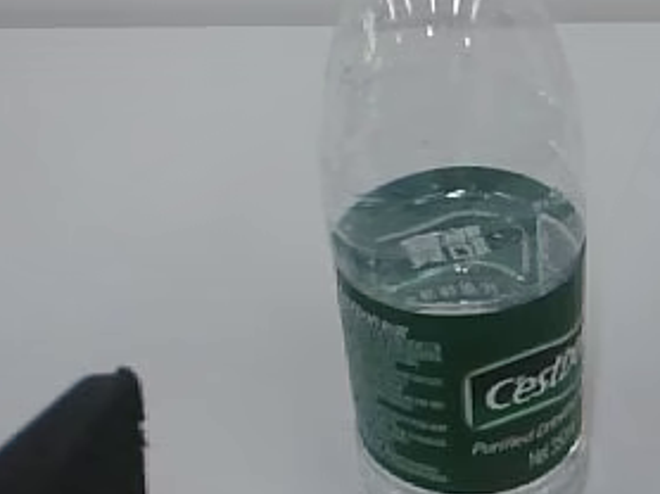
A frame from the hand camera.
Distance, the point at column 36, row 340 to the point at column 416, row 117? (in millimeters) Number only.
197

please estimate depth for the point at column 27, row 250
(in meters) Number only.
0.431

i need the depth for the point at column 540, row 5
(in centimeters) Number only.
51.5

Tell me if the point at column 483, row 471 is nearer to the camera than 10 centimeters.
No

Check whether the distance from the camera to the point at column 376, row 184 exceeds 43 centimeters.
No

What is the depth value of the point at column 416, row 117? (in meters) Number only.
0.236

